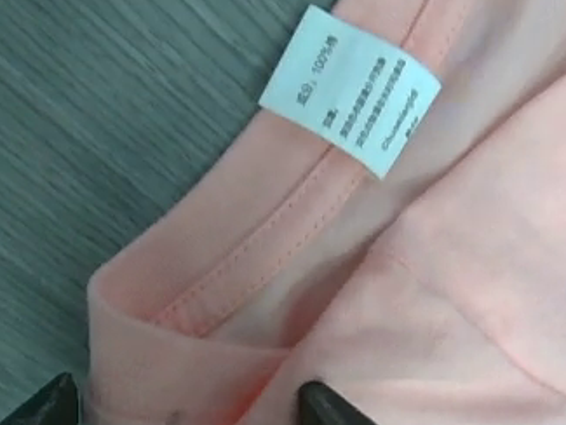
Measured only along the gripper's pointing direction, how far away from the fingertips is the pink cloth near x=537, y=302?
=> 3.0 cm.
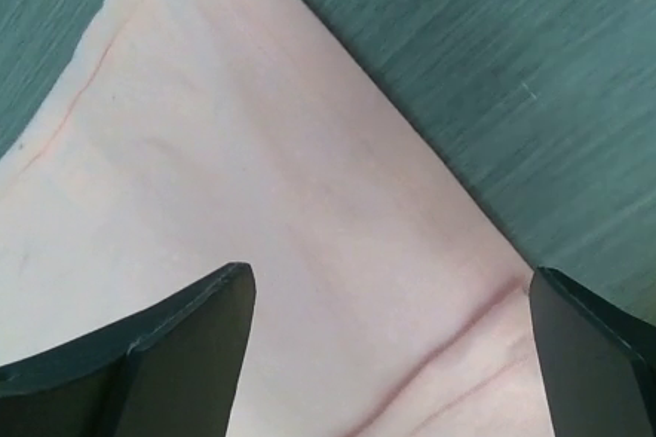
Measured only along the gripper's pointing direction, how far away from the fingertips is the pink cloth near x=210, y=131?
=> 9.6 cm.
